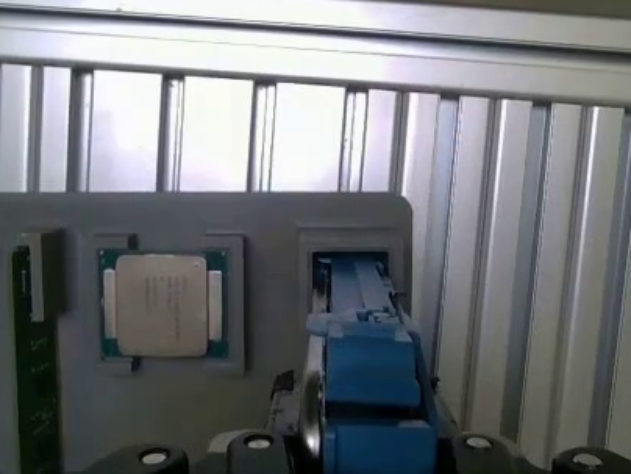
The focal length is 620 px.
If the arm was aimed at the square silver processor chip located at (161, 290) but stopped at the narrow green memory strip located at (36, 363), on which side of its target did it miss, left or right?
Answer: left
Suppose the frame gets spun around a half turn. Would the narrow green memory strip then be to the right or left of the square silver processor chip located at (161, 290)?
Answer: right
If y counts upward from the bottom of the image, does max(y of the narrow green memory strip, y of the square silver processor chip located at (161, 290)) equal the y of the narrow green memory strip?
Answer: no
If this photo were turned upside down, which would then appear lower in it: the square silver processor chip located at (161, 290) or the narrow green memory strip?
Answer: the square silver processor chip
